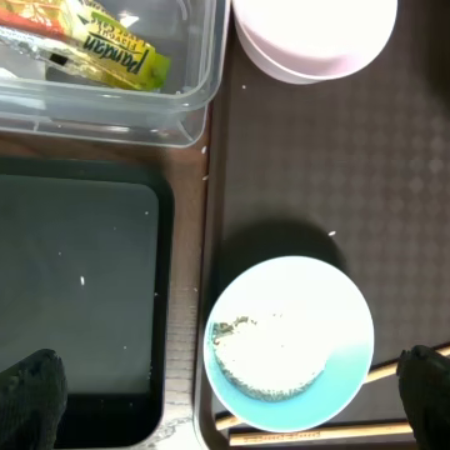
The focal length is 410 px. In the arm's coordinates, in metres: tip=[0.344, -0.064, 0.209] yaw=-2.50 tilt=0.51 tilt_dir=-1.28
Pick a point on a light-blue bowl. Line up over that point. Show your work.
Light-blue bowl: at (291, 281)
Spot straight below the gripper: (174, 274)
Offset right in the picture ≈ 0.089 m
Offset up in the picture ≈ -0.005 m
Picture right, in the arm's axes = (cos(yaw), sin(yaw)) = (cos(-2.50), sin(-2.50)) = (-0.801, -0.598)
Picture up, in the arm's axes = (-sin(yaw), cos(yaw)) = (0.598, -0.801)
Move = offset right × picture right + offset up × picture up = 0.089 × (-0.801, -0.598) + (-0.005) × (0.598, -0.801) = (-0.074, -0.049) m
Goal = tip + move = (0.344, -0.064) + (-0.074, -0.049) = (0.270, -0.113) m
Distance to move = √((-0.074)² + (-0.049)²) = 0.089 m
Lined up to begin with (within 0.02 m)? 0.089 ≥ 0.02, so no
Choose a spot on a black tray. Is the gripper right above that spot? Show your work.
Black tray: at (110, 419)
Spot straight below the gripper: (174, 274)
Offset right in the picture ≈ -0.044 m
Offset up in the picture ≈ -0.108 m
Picture right, in the arm's axes = (cos(yaw), sin(yaw)) = (cos(-2.50), sin(-2.50)) = (-0.801, -0.598)
Picture up, in the arm's axes = (-sin(yaw), cos(yaw)) = (0.598, -0.801)
Move = offset right × picture right + offset up × picture up = -0.044 × (-0.801, -0.598) + (-0.108) × (0.598, -0.801) = (-0.029, 0.113) m
Goal = tip + move = (0.344, -0.064) + (-0.029, 0.113) = (0.315, 0.049) m
Distance to move = √((-0.029)² + 0.113²) = 0.117 m
Lined up (within 0.02 m)? 0.117 ≥ 0.02, so no
